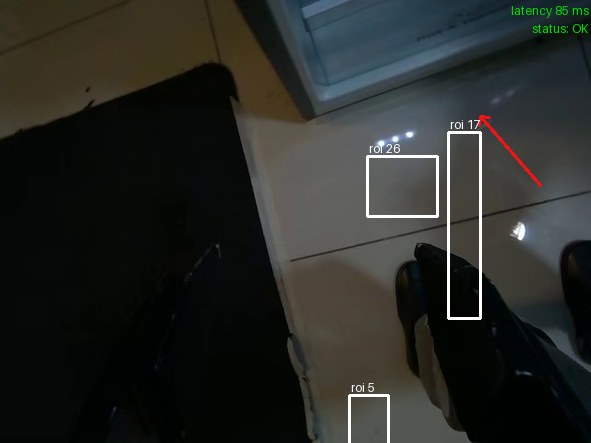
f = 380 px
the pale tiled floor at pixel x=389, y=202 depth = 62.6cm.
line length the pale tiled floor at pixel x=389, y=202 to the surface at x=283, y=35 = 35.0cm.
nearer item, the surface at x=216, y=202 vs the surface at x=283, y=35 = The surface at x=283, y=35.
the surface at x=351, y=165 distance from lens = 63.6cm.
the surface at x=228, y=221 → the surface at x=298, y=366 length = 28.1cm.
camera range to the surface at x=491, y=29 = 51.8cm.
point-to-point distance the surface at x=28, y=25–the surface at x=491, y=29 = 94.7cm.
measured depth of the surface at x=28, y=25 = 83.6cm.
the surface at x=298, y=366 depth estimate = 64.4cm.
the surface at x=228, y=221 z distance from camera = 67.2cm.
